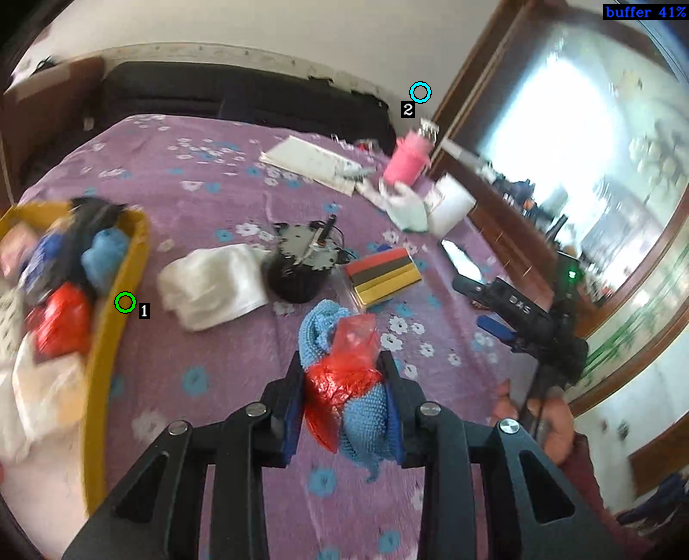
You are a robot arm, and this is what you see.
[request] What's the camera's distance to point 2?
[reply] Around 56.5 inches.
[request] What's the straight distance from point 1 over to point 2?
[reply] Around 79.9 inches.
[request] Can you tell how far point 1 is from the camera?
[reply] Around 6.1 inches.
